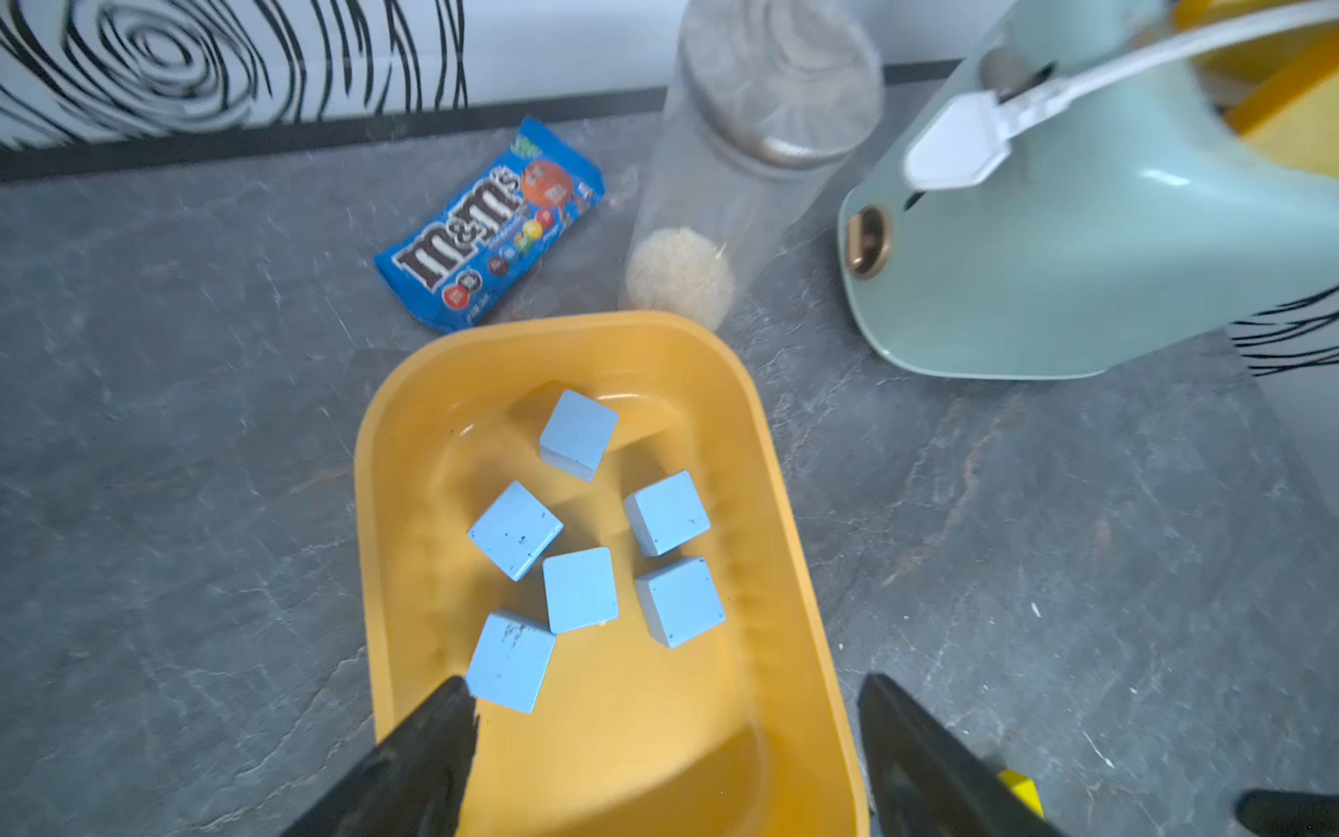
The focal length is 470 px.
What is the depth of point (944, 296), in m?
0.25
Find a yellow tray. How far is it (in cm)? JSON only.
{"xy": [616, 323], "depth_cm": 20.6}
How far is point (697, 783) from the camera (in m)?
0.23
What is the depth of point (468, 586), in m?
0.22
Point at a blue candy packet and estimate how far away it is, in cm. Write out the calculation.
Position in the image: (492, 225)
Endpoints: (406, 308), (580, 155)
Apparent size = √((580 − 406)² + (308 − 155)²) = 232 px
Real size ≈ 13.3 cm
Depth = focal length × real size ÷ apparent size = 470 × 13.3 ÷ 232 = 26.9 cm
